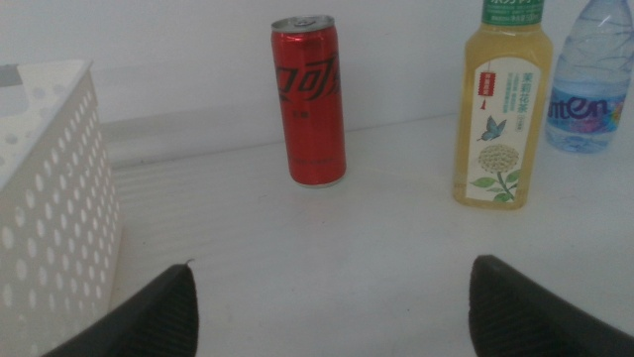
Prompt: Measuring distance in pixels from the image's bottom edge, which of the yellow tea bottle near (502, 111) or the white perforated dustbin is closer?
Response: The white perforated dustbin

Prompt: In 'from the camera, the white perforated dustbin is on the ___ of the yellow tea bottle near (502, 111)', which option is incorrect, left or right?
Response: Right

Prompt: If the yellow tea bottle near (502, 111) and the white perforated dustbin swapped places, would the yellow tea bottle near (502, 111) look bigger to the camera afterward?
Response: Yes

Prompt: If a robot asked for the rightmost of the yellow tea bottle near (502, 111) and the white perforated dustbin picked the yellow tea bottle near (502, 111), did it make a mistake?
Response: No

